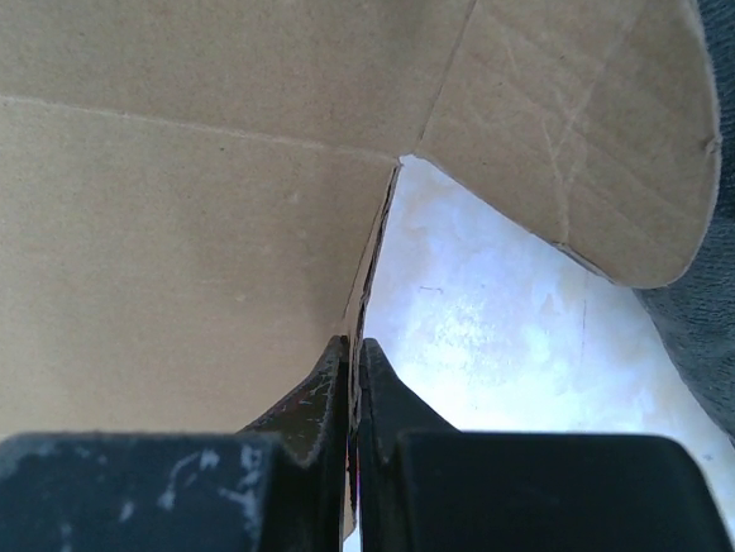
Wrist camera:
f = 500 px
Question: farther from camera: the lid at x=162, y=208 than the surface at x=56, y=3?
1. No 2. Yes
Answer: 2

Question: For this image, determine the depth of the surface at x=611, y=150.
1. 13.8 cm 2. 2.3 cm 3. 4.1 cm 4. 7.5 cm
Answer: 1

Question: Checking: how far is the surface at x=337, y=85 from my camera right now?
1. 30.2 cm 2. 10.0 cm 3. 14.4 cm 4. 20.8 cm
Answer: 3

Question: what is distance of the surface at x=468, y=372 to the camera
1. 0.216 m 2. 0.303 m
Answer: 2

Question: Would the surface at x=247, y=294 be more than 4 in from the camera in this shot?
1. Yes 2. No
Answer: 1

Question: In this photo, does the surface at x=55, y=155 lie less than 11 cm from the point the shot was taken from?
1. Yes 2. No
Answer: 2

